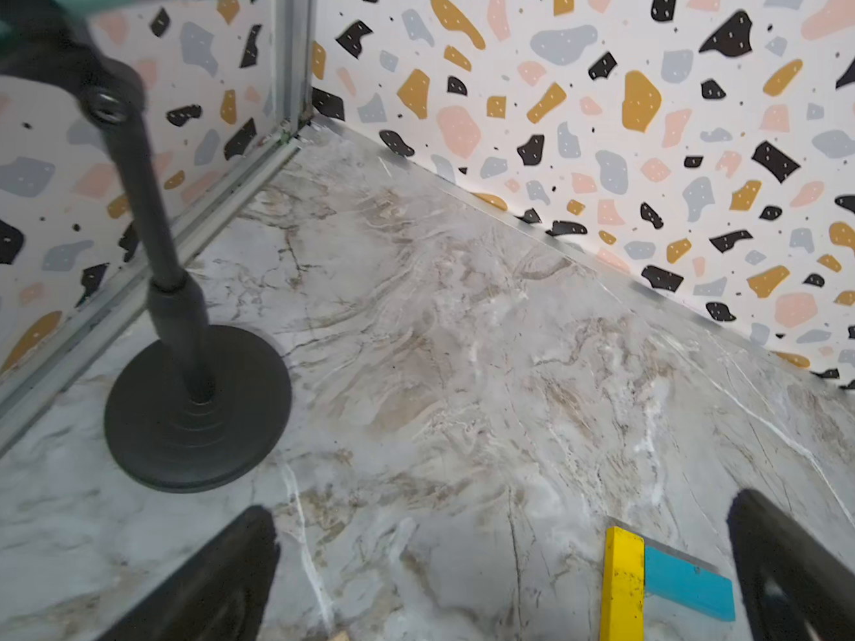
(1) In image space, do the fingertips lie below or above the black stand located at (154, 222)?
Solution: below
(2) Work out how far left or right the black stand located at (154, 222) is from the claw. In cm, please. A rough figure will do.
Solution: 14 cm left
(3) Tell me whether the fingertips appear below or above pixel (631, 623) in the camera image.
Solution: above
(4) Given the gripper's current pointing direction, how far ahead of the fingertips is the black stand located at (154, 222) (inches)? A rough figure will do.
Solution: around 4 in
